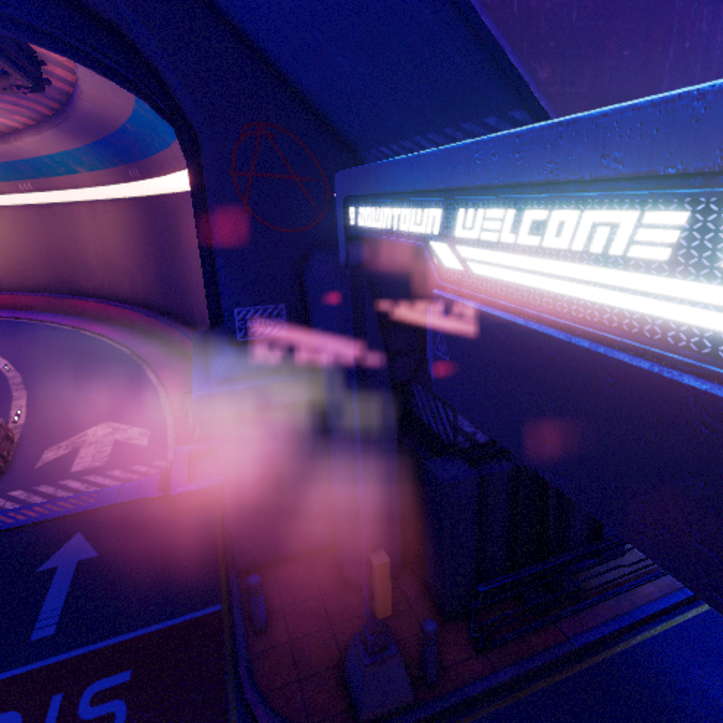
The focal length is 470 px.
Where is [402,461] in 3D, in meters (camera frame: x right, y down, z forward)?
(0.81, 1.88, 9.15)

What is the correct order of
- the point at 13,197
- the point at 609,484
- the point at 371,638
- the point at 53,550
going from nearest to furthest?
the point at 609,484, the point at 371,638, the point at 53,550, the point at 13,197

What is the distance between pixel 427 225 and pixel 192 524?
10.5m

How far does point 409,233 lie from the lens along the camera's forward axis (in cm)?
349

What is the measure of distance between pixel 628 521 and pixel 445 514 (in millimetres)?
5908

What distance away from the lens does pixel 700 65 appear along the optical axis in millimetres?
4137

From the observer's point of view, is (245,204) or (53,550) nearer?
(245,204)

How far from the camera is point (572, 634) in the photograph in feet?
25.8

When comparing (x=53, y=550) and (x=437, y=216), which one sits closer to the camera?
(x=437, y=216)

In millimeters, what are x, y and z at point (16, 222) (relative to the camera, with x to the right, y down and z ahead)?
(-24767, -10173, 34191)

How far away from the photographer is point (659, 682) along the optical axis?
7227 millimetres

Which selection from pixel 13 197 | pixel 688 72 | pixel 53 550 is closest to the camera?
pixel 688 72

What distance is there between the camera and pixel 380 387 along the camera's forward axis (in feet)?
26.7

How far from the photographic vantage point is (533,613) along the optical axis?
787 cm

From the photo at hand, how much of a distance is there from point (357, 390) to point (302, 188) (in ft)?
14.3

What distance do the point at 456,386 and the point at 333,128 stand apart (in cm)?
651

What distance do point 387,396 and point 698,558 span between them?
6718 mm

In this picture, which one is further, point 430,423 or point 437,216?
point 430,423

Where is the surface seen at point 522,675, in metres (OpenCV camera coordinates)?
(2.46, 4.71, 7.37)

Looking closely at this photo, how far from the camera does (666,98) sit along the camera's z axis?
1.40 m

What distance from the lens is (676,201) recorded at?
1.48m

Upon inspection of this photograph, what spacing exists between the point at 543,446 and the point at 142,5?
8.23 m

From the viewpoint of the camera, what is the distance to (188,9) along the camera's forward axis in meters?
6.83
